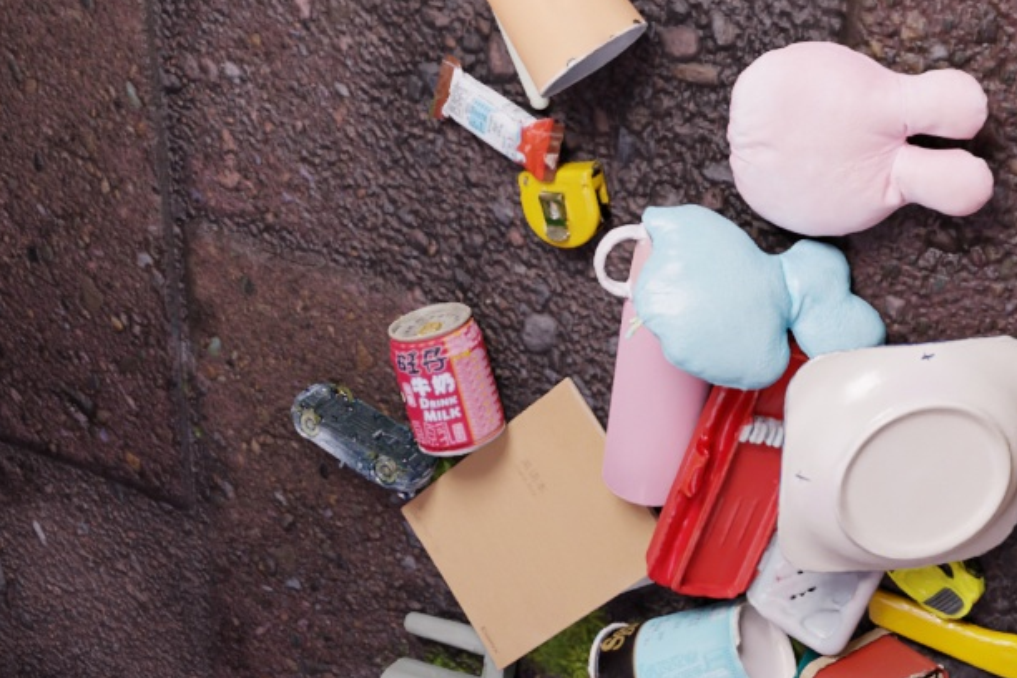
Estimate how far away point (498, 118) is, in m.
0.979
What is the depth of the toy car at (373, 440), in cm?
116.1
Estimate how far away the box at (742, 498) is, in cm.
99.7
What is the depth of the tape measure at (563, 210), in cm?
100.4
